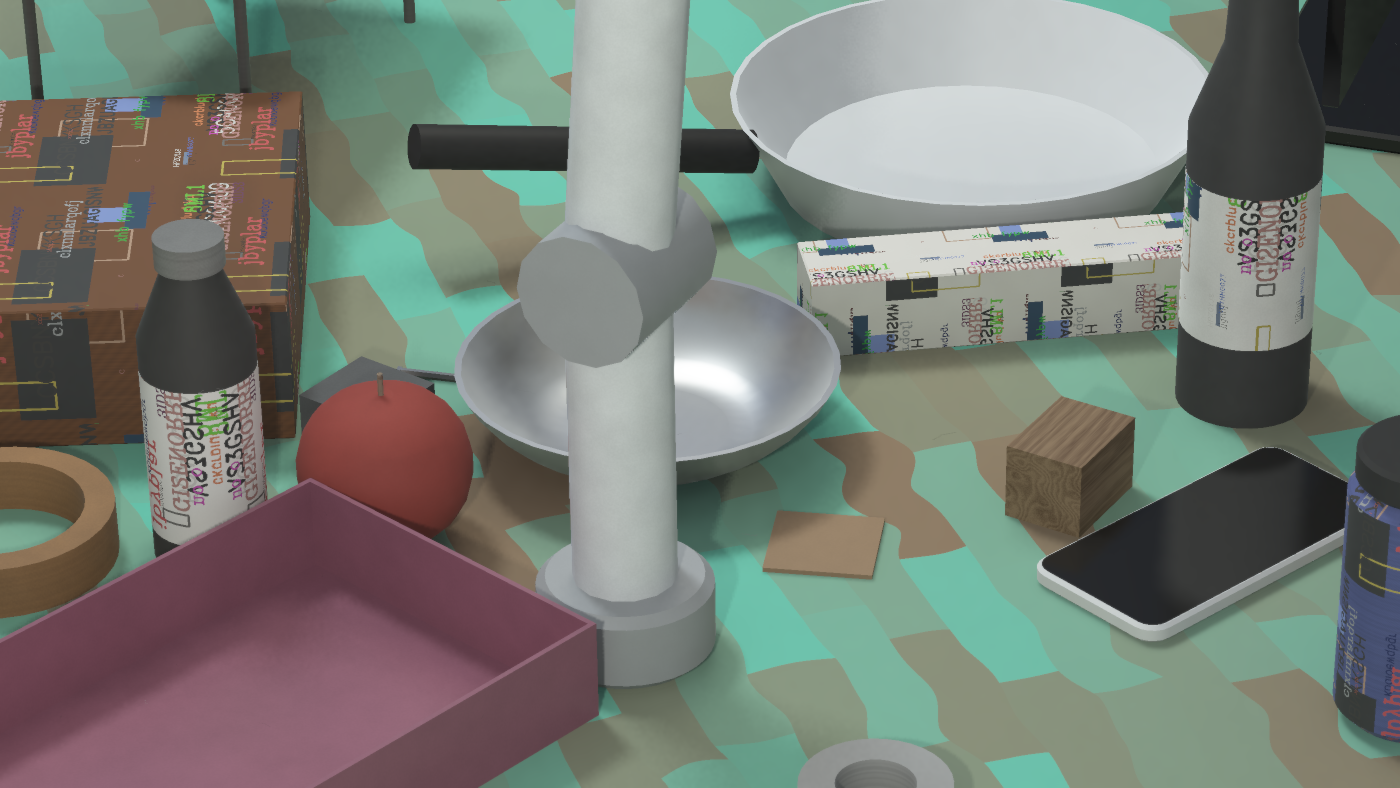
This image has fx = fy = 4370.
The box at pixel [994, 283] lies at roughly 2.01 m from the camera.
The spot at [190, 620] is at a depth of 1.82 m.
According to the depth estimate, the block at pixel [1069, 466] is 1.87 m from the camera.
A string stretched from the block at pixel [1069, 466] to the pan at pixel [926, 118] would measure 0.40 m.
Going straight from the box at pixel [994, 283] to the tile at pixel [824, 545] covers 0.20 m.
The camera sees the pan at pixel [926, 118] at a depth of 2.22 m.
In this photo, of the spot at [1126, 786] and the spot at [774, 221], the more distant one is the spot at [774, 221].
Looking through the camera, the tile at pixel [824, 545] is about 1.87 m away.
